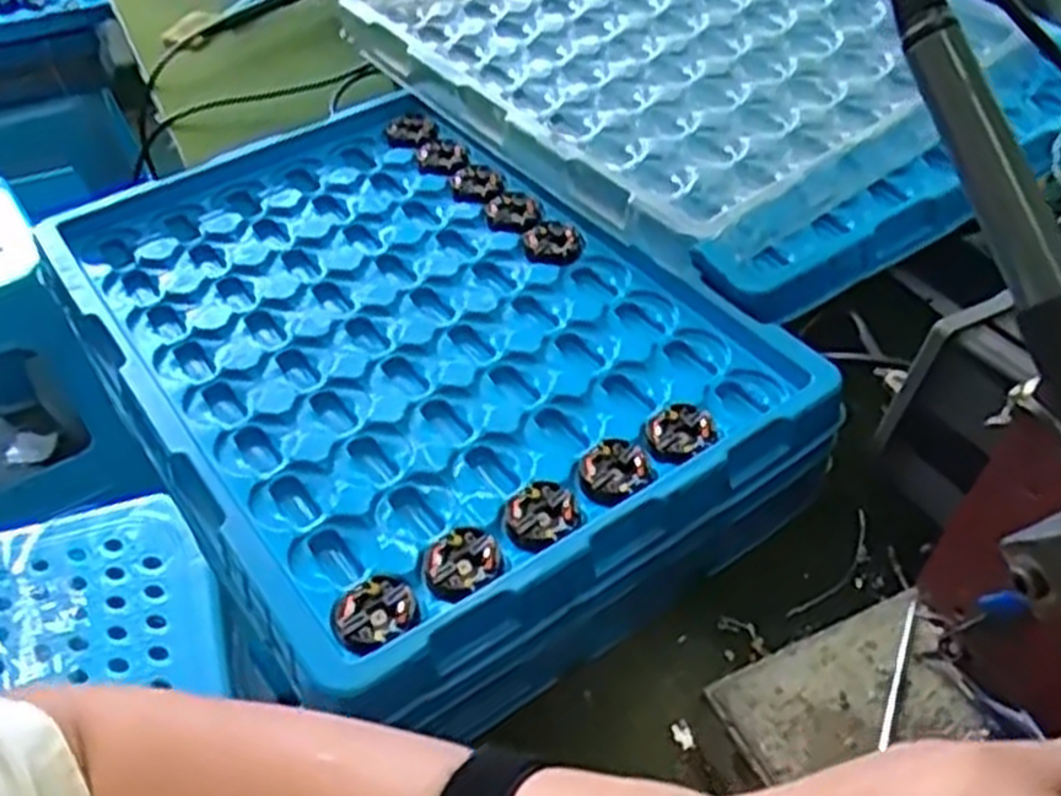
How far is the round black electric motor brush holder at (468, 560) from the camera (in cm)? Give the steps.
Edges: (425, 583), (496, 541)
True size ≈ 3.3 cm
Apparent size = √((496 - 425)² + (583 - 541)²) = 82 px
Focal length ≈ 980 px
Distance = focal length × true size / apparent size = 980 × 3.3 / 82 = 39.4 cm
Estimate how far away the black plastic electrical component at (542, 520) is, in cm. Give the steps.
Edges: (508, 537), (574, 495)
True size ≈ 3.3 cm
Apparent size = √((574 - 508)² + (537 - 495)²) = 78 px
Distance = focal length × true size / apparent size = 980 × 3.3 / 78 = 41.5 cm
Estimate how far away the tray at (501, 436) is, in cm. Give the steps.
Edges: (252, 674), (841, 379)
True size ≈ 34.9 cm
Apparent size = √((841 - 252)² + (674 - 379)²) = 659 px
Distance = focal length × true size / apparent size = 980 × 34.9 / 659 = 51.9 cm
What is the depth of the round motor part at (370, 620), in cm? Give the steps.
Edges: (336, 634), (412, 590)
True size ≈ 3.4 cm
Apparent size = √((412 - 336)² + (634 - 590)²) = 88 px
Distance = focal length × true size / apparent size = 980 × 3.4 / 88 = 37.9 cm
